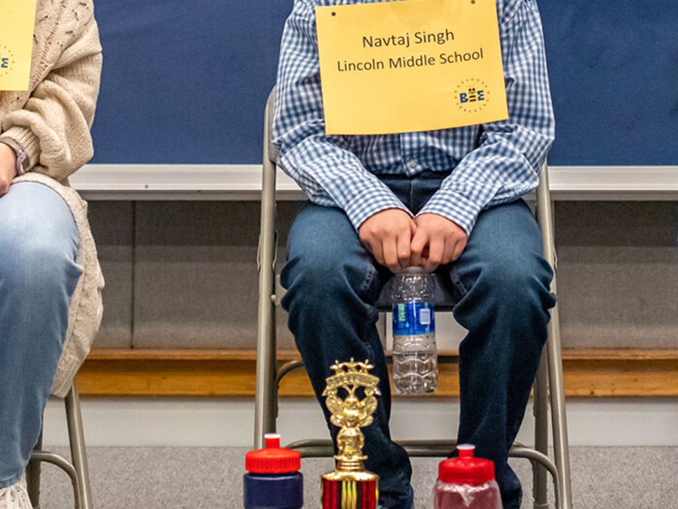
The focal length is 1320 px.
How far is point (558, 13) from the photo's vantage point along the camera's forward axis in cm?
322

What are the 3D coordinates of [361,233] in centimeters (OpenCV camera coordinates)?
(3, -3, 194)

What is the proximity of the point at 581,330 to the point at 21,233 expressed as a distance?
5.88 feet

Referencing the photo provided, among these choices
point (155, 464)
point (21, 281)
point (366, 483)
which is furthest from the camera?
point (155, 464)

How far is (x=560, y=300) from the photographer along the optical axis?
3.39 metres

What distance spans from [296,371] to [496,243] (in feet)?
4.41

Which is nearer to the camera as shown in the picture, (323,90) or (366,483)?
(366,483)

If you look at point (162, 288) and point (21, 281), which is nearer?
point (21, 281)

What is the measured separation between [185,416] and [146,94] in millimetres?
808

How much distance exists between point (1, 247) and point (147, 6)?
1.48 metres

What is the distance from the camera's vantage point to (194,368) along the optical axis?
3.31 m

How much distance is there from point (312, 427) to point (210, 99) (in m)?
0.86

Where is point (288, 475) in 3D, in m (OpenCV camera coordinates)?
(-0.06, 0.25, 1.53)

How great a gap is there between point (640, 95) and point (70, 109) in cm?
159

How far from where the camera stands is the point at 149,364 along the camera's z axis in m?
3.31

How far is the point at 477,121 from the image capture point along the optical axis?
2.10 metres

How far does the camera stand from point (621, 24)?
3.21m

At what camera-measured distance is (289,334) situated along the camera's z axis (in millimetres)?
3350

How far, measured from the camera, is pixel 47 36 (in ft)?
7.17

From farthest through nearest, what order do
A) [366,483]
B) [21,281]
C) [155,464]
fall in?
[155,464] → [21,281] → [366,483]

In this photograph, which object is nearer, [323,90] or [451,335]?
[323,90]

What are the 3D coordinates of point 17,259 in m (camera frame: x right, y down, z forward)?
(-0.46, 0.01, 1.91)

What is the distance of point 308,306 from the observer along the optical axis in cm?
192
